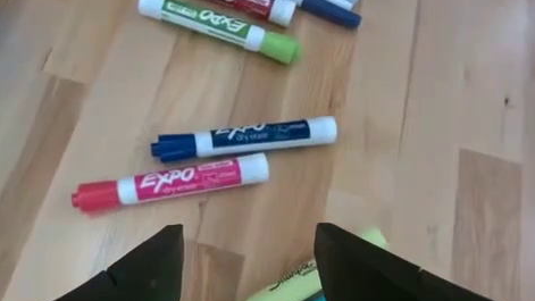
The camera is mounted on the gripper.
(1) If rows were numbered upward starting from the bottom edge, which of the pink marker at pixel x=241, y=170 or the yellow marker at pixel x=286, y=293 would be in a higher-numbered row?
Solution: the pink marker
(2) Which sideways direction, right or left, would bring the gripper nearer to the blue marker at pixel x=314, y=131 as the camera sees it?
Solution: right
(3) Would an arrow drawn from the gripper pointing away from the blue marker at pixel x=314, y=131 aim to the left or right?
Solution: left
